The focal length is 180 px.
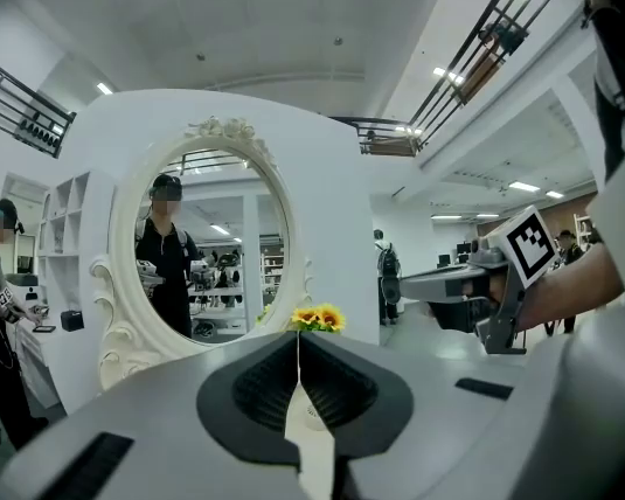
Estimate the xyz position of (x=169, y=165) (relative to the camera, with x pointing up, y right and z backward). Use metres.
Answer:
(0.197, -0.324, -0.305)

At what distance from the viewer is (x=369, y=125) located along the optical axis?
3.014 meters

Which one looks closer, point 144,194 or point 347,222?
point 144,194

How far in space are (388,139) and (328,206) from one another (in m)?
3.302

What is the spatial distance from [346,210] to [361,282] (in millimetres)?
370

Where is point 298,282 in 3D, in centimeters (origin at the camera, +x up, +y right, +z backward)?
(-10.9, -4.7, -58.5)

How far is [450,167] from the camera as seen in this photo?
222.9cm

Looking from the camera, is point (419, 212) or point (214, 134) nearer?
point (214, 134)

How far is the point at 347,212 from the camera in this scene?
0.876 meters

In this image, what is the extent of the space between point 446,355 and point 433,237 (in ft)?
11.520

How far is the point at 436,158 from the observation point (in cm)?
238.0

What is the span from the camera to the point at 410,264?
4020 millimetres

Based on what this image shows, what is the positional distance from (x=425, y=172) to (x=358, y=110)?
3.913m

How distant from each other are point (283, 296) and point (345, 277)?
348 mm

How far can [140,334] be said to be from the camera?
0.231m

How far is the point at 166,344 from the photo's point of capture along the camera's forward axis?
0.257m

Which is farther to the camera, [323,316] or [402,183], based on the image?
[402,183]

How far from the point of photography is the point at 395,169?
9.090 ft

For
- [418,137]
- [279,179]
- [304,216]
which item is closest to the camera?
[279,179]

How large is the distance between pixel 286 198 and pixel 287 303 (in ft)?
1.144

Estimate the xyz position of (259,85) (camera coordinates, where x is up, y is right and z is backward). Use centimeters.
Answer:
(458.9, -136.4, -366.1)

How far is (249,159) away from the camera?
0.489 metres

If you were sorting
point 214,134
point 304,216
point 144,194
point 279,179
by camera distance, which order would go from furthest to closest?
point 304,216 → point 279,179 → point 214,134 → point 144,194
